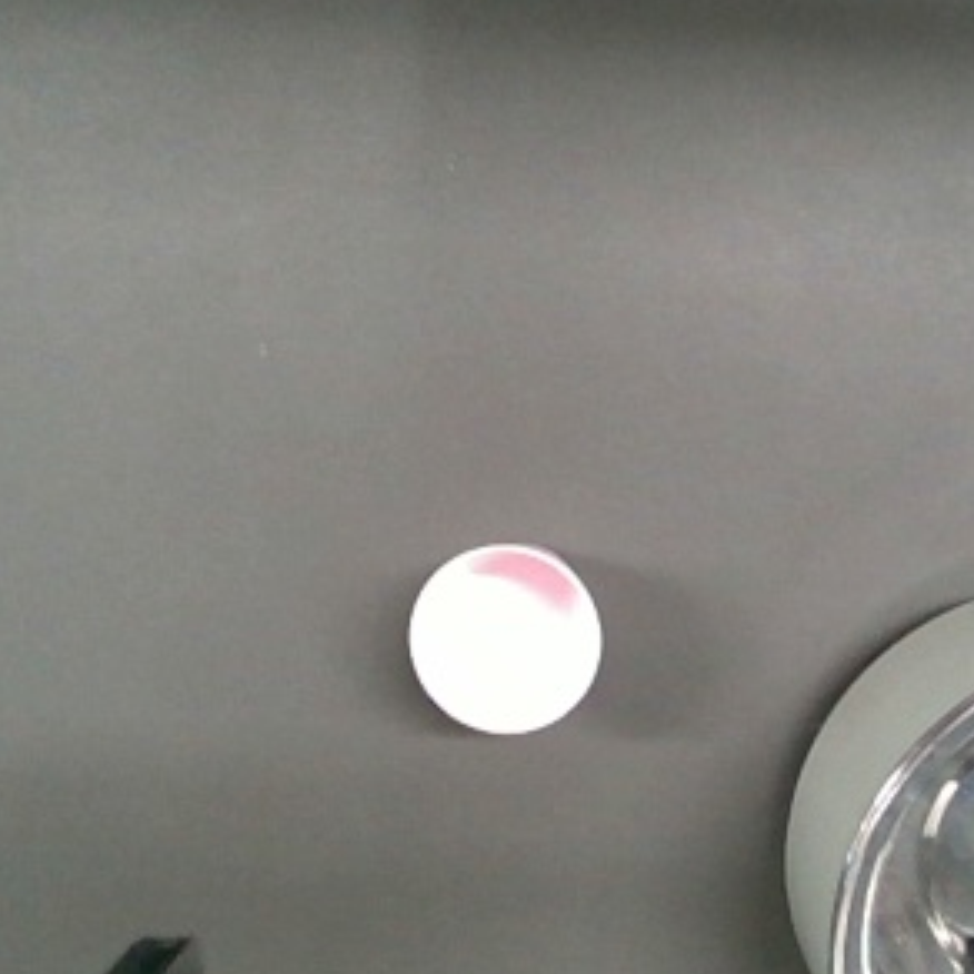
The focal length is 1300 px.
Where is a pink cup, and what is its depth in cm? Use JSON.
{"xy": [505, 638], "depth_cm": 54.5}
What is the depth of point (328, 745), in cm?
60.5
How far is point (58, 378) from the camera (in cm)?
58.4
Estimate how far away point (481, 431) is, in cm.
59.4
